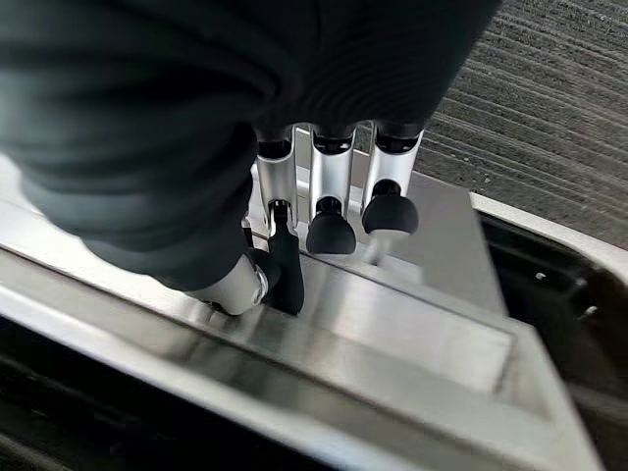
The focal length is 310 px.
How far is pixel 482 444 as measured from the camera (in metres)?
0.098

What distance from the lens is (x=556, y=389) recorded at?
0.123 m

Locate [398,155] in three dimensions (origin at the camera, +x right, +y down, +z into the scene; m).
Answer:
(0.038, -0.037, 0.117)

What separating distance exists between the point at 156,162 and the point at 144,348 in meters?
0.071

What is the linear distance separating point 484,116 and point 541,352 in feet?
1.780

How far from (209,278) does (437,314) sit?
120 mm

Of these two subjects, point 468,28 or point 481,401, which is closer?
point 468,28

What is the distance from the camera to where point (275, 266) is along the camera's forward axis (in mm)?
115

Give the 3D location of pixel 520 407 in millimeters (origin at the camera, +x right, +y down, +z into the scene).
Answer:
(82, 58, 114)

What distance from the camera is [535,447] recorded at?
0.328 feet

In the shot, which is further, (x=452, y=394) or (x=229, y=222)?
(x=452, y=394)

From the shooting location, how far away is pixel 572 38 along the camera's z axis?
0.456 metres

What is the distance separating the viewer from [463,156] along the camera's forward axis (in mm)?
587

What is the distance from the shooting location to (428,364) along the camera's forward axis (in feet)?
0.430

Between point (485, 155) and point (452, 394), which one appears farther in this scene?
point (485, 155)

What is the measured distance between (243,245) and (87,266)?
76 mm

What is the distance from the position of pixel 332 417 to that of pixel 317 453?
0.010m

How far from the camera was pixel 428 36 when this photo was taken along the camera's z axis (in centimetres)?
5.1

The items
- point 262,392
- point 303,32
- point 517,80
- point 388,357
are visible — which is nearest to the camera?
point 303,32

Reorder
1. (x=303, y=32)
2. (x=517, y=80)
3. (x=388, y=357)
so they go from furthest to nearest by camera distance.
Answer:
(x=517, y=80)
(x=388, y=357)
(x=303, y=32)

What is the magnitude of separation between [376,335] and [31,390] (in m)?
0.136

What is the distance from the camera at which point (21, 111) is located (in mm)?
41

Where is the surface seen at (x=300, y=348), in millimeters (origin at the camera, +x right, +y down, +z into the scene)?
(1, 34, 107)
